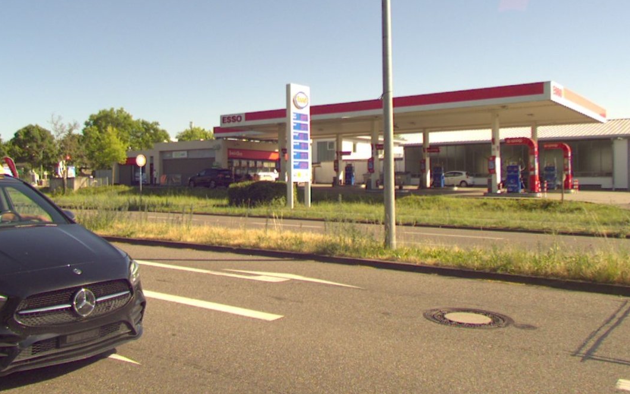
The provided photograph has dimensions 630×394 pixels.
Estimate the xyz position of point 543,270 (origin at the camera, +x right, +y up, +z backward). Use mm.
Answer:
(2993, -942, -8518)

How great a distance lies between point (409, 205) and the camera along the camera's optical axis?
108 feet

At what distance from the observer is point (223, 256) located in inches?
416

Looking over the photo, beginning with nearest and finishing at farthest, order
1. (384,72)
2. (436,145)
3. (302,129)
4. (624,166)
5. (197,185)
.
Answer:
(384,72) < (302,129) < (197,185) < (624,166) < (436,145)

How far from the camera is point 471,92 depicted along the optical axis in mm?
34782

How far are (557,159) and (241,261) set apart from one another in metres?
38.8

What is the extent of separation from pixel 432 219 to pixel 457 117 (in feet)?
63.6

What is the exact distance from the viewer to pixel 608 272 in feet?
26.7

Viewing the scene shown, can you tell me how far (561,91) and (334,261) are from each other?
28.4 meters

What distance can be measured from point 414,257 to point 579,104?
32.4m

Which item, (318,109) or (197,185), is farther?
(197,185)

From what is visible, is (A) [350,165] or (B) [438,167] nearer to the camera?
(B) [438,167]

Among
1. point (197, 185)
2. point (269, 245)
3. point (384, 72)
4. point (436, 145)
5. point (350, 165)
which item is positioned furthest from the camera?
point (350, 165)

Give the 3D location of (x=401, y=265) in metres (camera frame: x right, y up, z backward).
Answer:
(1.26, -0.99, -9.31)

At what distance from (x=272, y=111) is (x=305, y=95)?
10.6 meters

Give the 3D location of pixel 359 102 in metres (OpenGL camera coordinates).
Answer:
(2.80, 5.89, -38.57)

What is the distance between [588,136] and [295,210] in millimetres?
33393

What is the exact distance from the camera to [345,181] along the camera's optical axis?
175 feet

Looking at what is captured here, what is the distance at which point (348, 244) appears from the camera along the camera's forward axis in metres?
10.4

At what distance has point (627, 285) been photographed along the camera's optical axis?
7835 mm

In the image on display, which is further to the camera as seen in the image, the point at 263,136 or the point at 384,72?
the point at 263,136

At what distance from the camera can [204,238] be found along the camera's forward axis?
464 inches

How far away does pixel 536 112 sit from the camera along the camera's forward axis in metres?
39.4
